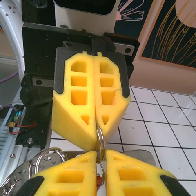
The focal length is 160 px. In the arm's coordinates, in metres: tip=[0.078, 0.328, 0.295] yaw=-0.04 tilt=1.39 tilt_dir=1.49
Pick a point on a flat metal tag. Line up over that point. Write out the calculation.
Flat metal tag: pixel (138, 153)
Spot straight below the gripper: (101, 159)
Error right in the image ≈ 0.183 m
Error up in the image ≈ 0.215 m
Image right, in the arm's axes = (cos(yaw), sin(yaw)) = (cos(-0.04), sin(-0.04)) = (0.999, -0.040)
Image up, in the arm's axes = (-sin(yaw), cos(yaw)) = (0.040, 0.999)
Move = error right × image right + error up × image up = 0.183 × (0.999, -0.040) + 0.215 × (0.040, 0.999) = (0.191, 0.207) m
Goal = tip + move = (0.078, 0.328) + (0.191, 0.207) = (0.269, 0.535) m
Length of the move = √(0.191² + 0.207²) = 0.282 m
Lined up before the move (within 0.02 m)? 0.282 ≥ 0.02, so no
